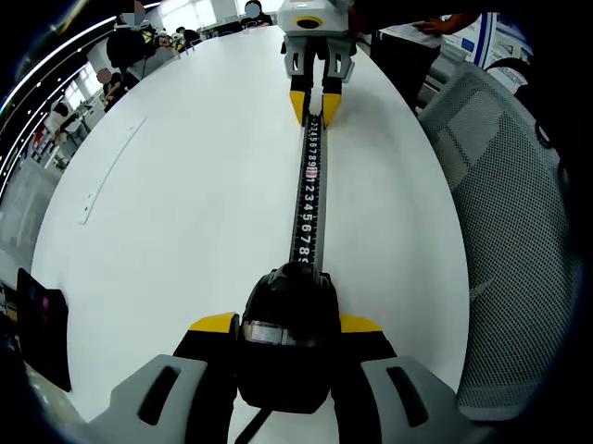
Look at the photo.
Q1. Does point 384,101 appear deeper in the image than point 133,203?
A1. yes

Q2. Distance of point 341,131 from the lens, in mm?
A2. The camera is 229mm from point 341,131.

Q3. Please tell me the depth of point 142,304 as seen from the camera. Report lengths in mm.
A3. 149mm.

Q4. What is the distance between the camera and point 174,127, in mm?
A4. Roughly 280mm.

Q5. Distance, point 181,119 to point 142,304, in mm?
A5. I'd say 321mm.

